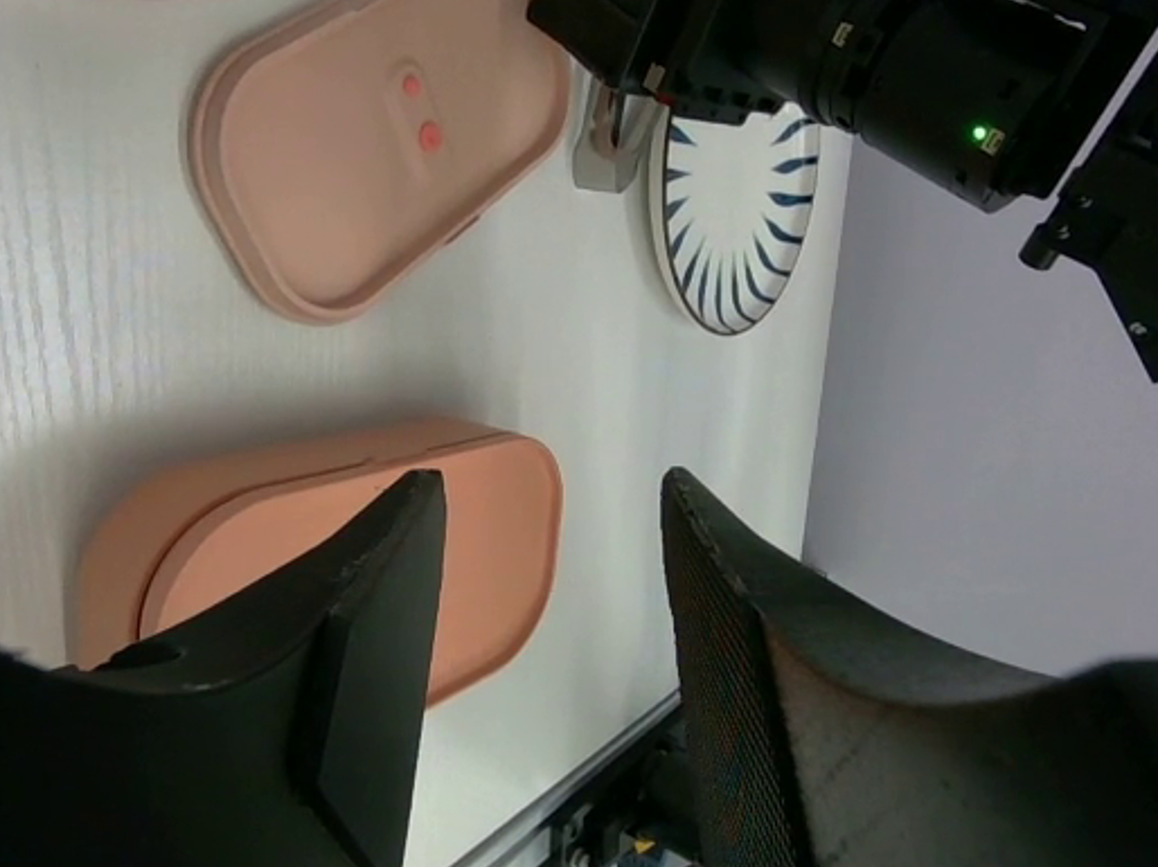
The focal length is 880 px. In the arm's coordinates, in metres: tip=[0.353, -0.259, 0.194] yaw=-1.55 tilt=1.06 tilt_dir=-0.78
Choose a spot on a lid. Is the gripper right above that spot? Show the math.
Lid: at (357, 133)
Where the gripper would land: (73, 364)
Offset right in the image ≈ 0.106 m
Offset up in the image ≈ 0.069 m
Image right, in the arm's axes = (cos(yaw), sin(yaw)) = (cos(-1.55), sin(-1.55)) = (0.021, -1.000)
Image up, in the arm's axes = (-sin(yaw), cos(yaw)) = (1.000, 0.021)
Move = offset right · image right + offset up · image up = 0.106 · (0.021, -1.000) + 0.069 · (1.000, 0.021) = (0.071, -0.105) m
Goal = tip + move = (0.353, -0.259) + (0.071, -0.105) = (0.424, -0.364) m
Length of the move = √(0.071² + (-0.105)²) = 0.127 m
Lined up (within 0.02 m)? 0.127 ≥ 0.02, so no
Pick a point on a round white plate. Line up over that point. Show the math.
Round white plate: at (733, 190)
Where the gripper would land: (73, 364)
Offset right in the image ≈ 0.393 m
Offset up in the image ≈ 0.045 m
Image right, in the arm's axes = (cos(yaw), sin(yaw)) = (cos(-1.55), sin(-1.55)) = (0.021, -1.000)
Image up, in the arm's axes = (-sin(yaw), cos(yaw)) = (1.000, 0.021)
Move = offset right · image right + offset up · image up = 0.393 · (0.021, -1.000) + 0.045 · (1.000, 0.021) = (0.053, -0.392) m
Goal = tip + move = (0.353, -0.259) + (0.053, -0.392) = (0.406, -0.651) m
Length of the move = √(0.053² + (-0.392)²) = 0.396 m
Lined up before moving (within 0.02 m)? 0.396 ≥ 0.02, so no
